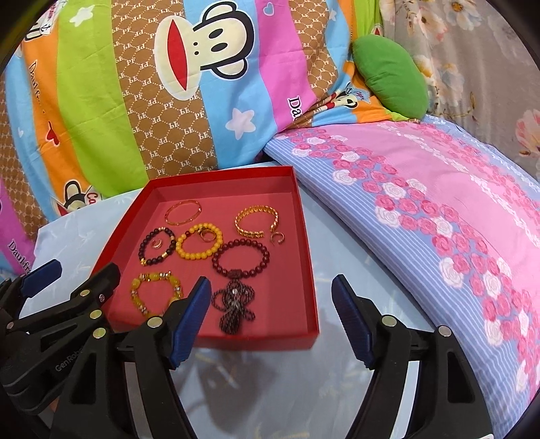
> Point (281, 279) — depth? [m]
It's 0.216 meters away.
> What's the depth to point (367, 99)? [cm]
Maybe 50.1 centimeters.
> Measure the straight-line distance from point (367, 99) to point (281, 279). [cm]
My estimate is 59.7 centimeters.
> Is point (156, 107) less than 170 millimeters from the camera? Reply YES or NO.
NO
